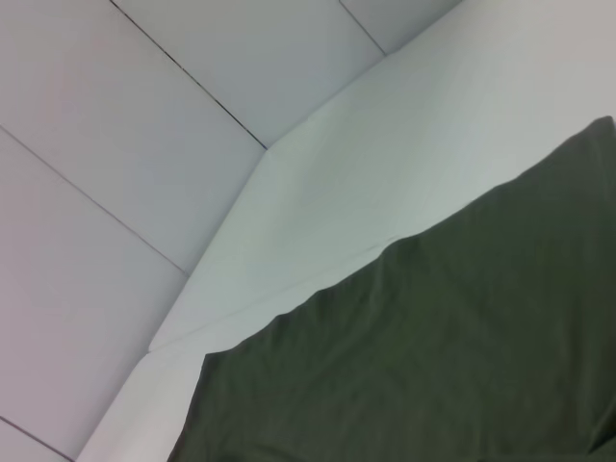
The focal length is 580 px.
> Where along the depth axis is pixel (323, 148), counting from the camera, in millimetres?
That's 1031mm.
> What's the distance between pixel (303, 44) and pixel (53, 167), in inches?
Roughly 20.8in.
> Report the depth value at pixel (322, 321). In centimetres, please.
It's roughly 58.9cm from the lens.
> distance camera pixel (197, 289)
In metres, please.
Looks like 1.046m.
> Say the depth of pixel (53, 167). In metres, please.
It's about 1.056m away.
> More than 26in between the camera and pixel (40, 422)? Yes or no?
yes
